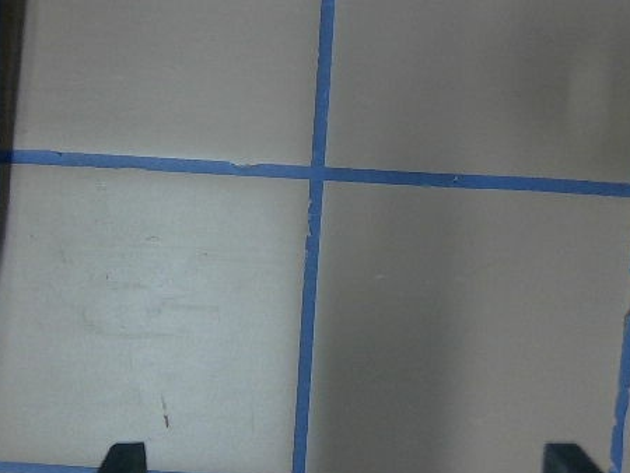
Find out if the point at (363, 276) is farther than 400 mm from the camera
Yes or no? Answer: yes
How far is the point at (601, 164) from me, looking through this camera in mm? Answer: Along the camera's viewing axis, the point at (601, 164) is 479 mm out.
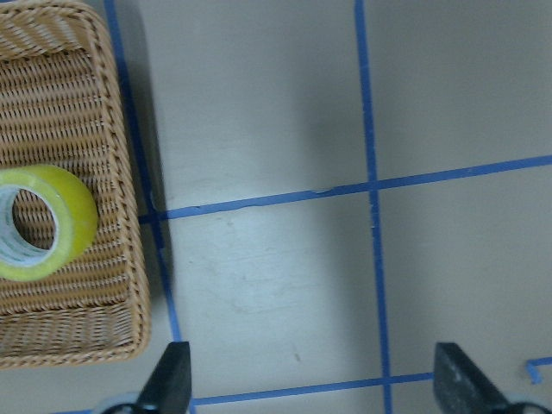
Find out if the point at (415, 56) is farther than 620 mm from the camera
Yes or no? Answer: no
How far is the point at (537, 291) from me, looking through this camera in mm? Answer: Along the camera's viewing axis, the point at (537, 291) is 447 mm out.
